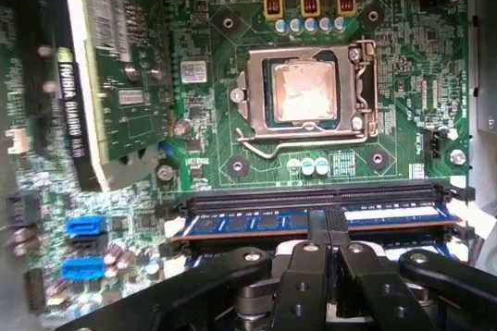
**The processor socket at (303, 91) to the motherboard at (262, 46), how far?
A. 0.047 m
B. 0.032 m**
B

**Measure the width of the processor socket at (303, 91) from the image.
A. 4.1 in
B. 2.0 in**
B

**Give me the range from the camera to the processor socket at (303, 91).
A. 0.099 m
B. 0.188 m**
B

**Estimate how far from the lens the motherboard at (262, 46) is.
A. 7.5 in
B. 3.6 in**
A

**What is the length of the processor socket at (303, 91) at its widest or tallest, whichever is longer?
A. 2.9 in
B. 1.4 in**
A

